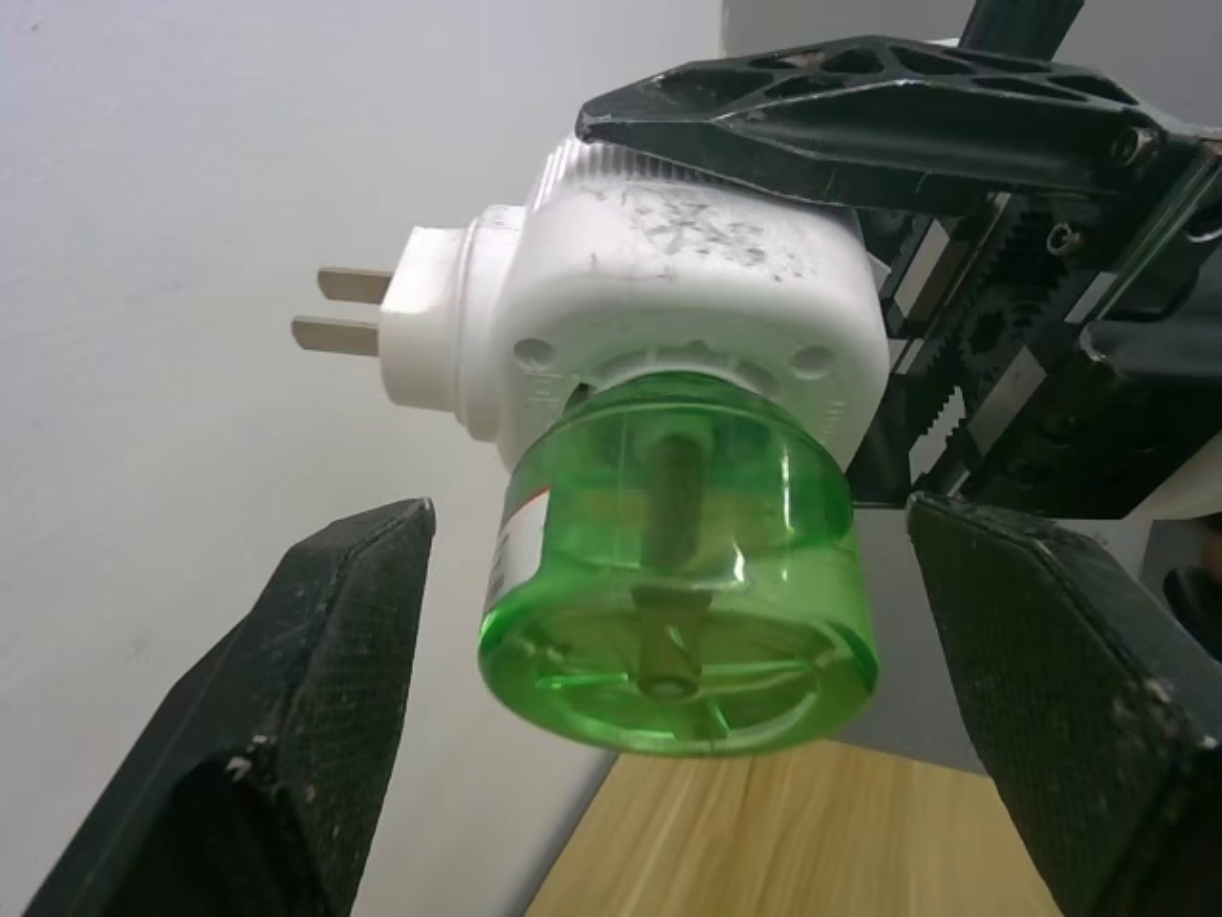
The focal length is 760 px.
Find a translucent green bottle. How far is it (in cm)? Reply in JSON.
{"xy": [676, 593], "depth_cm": 7.6}
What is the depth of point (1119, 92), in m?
0.096
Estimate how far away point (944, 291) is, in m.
0.113
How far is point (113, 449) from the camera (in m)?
0.200
